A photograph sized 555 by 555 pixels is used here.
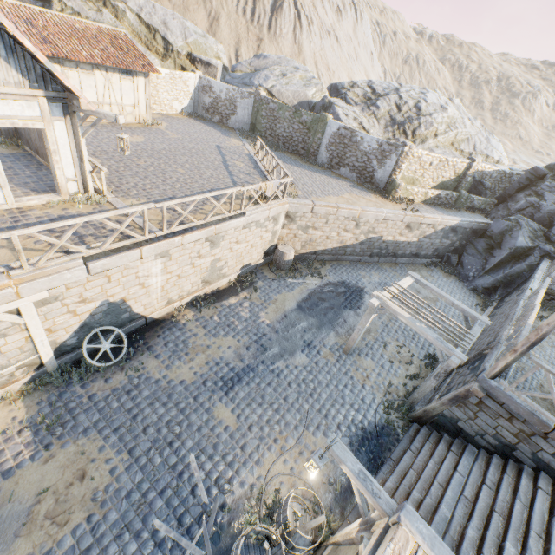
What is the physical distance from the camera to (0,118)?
7.10 meters

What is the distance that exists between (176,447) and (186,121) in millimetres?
22745

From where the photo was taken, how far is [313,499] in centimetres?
709

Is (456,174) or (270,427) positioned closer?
(270,427)

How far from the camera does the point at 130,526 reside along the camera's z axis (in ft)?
19.5

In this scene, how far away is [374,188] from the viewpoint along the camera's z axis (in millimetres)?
18641

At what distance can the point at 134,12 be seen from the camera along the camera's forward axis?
22.5 meters

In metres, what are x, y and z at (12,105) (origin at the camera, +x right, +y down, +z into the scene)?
(-6.84, -4.45, 7.17)

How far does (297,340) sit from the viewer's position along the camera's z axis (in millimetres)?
11164

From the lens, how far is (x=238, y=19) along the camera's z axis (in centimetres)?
4031

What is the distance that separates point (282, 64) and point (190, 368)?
29.2 metres

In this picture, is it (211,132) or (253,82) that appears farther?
(253,82)

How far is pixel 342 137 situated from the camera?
19.1m

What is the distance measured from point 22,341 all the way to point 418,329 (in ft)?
35.8

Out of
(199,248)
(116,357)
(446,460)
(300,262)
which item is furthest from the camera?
(300,262)

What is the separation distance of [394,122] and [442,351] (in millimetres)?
21963

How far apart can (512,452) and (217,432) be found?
7.92m

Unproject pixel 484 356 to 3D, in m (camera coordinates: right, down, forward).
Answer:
(7.03, 2.70, 9.43)

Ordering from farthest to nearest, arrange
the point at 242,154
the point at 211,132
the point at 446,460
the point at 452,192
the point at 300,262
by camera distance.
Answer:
the point at 211,132
the point at 452,192
the point at 242,154
the point at 300,262
the point at 446,460

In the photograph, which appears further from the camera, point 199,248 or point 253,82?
point 253,82

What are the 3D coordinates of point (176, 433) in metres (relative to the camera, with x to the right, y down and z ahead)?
(-2.75, 4.23, 7.55)

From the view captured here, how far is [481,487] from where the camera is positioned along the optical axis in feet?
22.6

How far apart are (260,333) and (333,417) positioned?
155 inches
